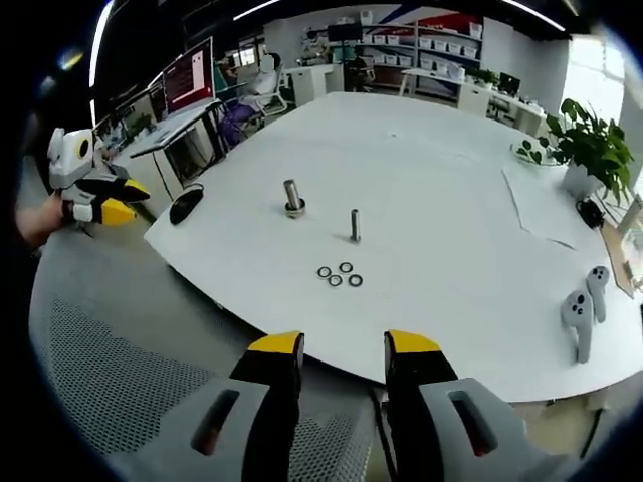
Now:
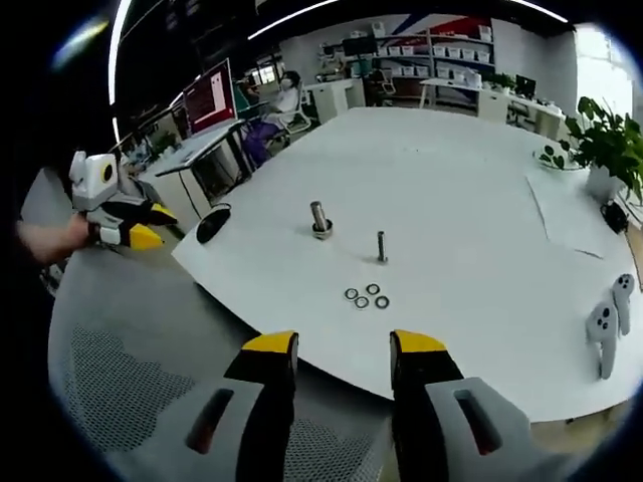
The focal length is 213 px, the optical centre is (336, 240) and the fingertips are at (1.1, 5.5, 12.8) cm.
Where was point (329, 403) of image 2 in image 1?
[306, 383]
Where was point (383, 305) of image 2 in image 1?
[357, 283]
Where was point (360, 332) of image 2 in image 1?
[334, 311]
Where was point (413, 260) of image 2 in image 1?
[386, 240]
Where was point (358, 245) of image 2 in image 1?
[331, 223]
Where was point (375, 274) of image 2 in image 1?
[348, 253]
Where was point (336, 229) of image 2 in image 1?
[308, 208]
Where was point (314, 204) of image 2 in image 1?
[288, 182]
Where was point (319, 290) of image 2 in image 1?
[292, 269]
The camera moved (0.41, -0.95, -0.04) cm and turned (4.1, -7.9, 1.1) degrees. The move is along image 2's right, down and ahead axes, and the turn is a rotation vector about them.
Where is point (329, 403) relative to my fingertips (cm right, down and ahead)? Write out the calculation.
Match in image 1: (306, 383)
Lens distortion: too large to triangulate
Depth by eye ≈ 19.5 cm
Right of the camera ≈ -0.8 cm
Down from the camera ≈ 19.0 cm
Offset = (right, down, depth) - fingertips = (-0.8, 19.0, 19.5) - (1.1, 5.5, 12.8) = (-1.9, 13.5, 6.7) cm
Between the fingers? no
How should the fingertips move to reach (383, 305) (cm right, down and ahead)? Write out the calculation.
Match in image 1: (357, 283)
Lens distortion: small
With the camera's turn undone = (357, 283) rotated by (-4.1, 7.9, -1.1) degrees = (389, 300)
Shift in x = 389 - 383 = 6 px, too small to triangulate
Depth by eye ≈ 26.6 cm
Right of the camera ≈ 6.2 cm
Down from the camera ≈ 8.5 cm
Offset = (right, down, depth) - fingertips = (6.2, 8.5, 26.6) - (1.1, 5.5, 12.8) = (5.1, 3.0, 13.8) cm
Between the fingers? no
